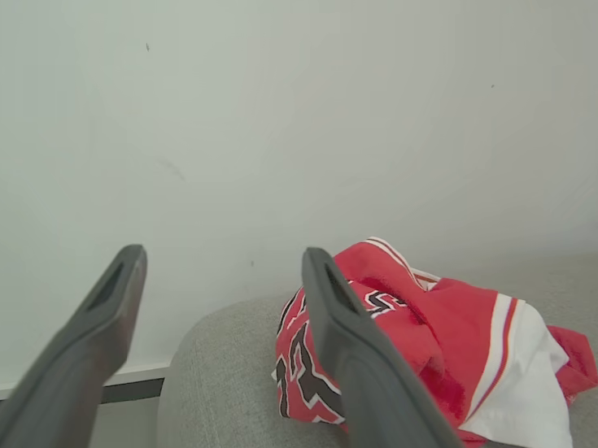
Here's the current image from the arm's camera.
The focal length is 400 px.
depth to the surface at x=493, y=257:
33.2 inches.
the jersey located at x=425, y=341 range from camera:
8.5 inches.
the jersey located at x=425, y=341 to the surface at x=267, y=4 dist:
19.1 inches.
